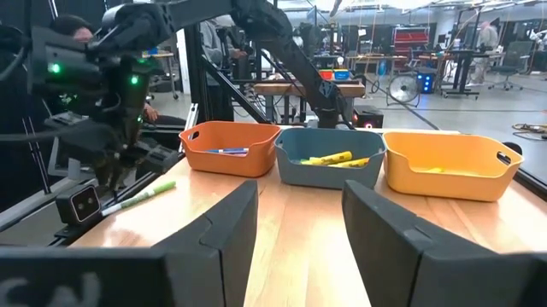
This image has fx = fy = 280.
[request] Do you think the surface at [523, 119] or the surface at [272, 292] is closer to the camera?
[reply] The surface at [272, 292].
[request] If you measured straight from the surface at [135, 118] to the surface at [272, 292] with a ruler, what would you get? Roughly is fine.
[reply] About 29 centimetres, straight-line.
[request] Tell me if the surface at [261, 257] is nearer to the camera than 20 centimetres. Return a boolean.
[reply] False
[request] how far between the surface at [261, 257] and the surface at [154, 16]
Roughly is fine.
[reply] ~34 centimetres
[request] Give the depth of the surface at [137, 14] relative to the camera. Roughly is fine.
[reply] About 34 centimetres from the camera.
